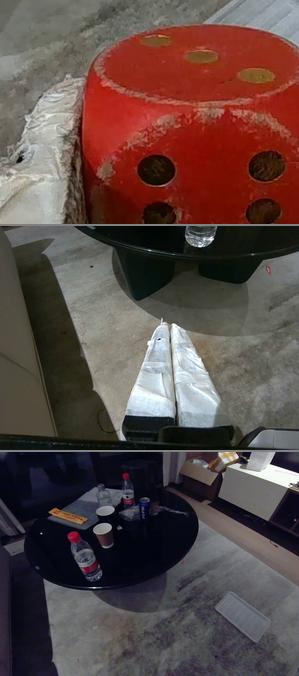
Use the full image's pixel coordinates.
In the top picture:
- Does the spot at [78, 65] sit beyond the 37 centimetres mark from the camera? Answer yes or no.
- yes
- Looking at this photo, what's the depth of the spot at [107, 28]? Report lengths in centimetres. Reply in plain English.
- Depth: 83.0 centimetres.
- what is distance of the spot at [260, 8] to the camera
Report lengths in centimetres. Reply in plain English.
- Maybe 81.2 centimetres.
- Guess how far the spot at [8, 93] is from the lens. Report lengths in centimetres. Reply in plain English.
- The camera is 79.6 centimetres from the spot at [8, 93].
- i need the depth for the spot at [288, 21]
Report lengths in centimetres. Reply in plain English.
- It's about 79.6 centimetres away.
- Give the depth of the spot at [58, 24] relative to the camera. Report lengths in centimetres. Reply in plain English.
- About 84.5 centimetres.
